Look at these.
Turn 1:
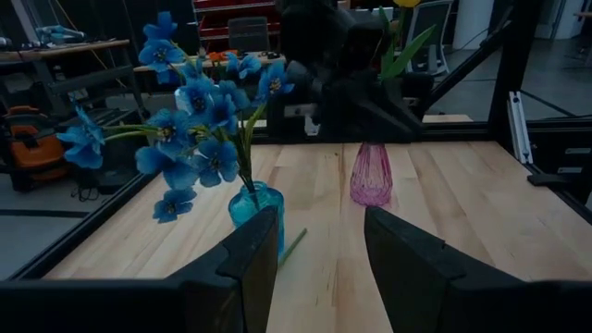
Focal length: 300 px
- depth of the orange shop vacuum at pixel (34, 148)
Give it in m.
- 2.25 meters
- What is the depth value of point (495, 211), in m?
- 0.44 meters
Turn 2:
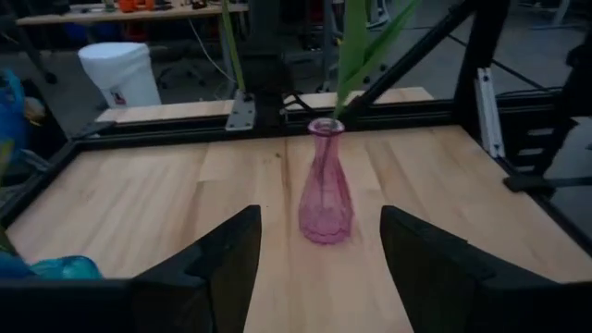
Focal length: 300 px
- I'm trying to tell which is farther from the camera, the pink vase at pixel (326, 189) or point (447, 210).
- point (447, 210)
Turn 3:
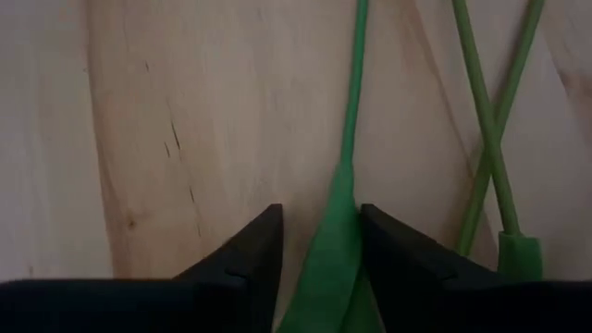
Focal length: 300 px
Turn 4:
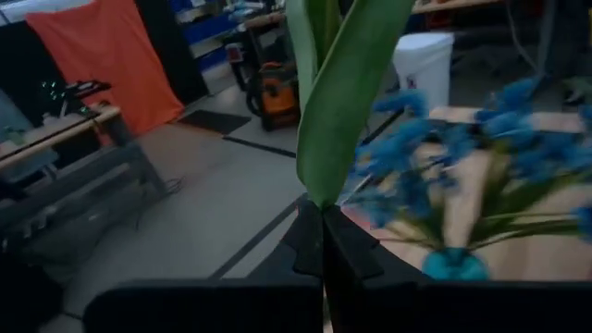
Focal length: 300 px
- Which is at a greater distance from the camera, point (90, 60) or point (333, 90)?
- point (90, 60)
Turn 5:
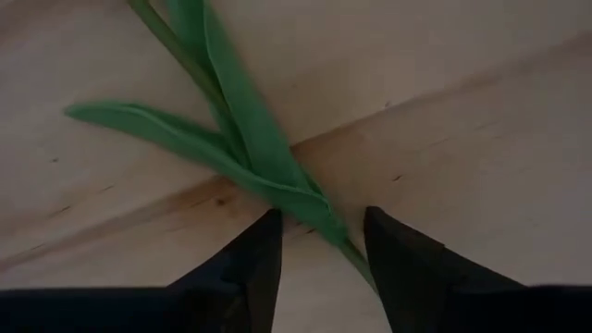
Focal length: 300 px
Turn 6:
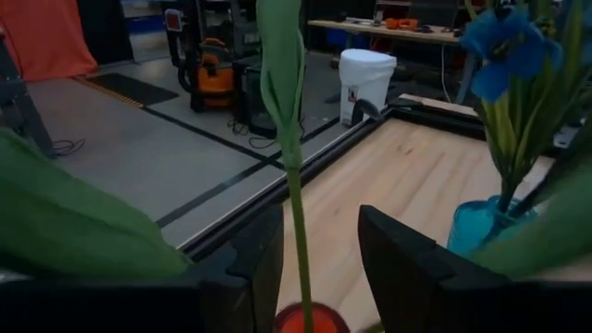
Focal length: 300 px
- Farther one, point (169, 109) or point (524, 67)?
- point (169, 109)
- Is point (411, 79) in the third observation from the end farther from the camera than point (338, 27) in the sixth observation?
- no
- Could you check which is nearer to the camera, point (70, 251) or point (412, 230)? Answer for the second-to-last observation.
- point (412, 230)
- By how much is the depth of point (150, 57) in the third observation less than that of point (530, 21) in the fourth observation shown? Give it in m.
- 2.42 meters
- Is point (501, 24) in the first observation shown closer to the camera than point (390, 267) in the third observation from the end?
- no
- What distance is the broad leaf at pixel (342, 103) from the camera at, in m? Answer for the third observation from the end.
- 0.10 meters
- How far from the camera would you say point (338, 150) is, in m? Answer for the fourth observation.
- 0.10 meters
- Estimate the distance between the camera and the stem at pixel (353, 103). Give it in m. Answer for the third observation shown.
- 0.11 meters
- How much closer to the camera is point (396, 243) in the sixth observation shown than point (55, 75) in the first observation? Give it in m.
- 3.18 meters
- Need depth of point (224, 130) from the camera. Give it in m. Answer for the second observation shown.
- 0.55 meters
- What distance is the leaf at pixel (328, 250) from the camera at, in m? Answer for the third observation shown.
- 0.10 meters
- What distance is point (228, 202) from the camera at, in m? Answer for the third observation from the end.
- 2.27 meters
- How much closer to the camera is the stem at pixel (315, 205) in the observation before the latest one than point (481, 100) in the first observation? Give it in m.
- 3.16 meters
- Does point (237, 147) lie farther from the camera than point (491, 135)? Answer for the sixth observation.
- yes
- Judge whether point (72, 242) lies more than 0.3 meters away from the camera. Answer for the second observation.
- yes
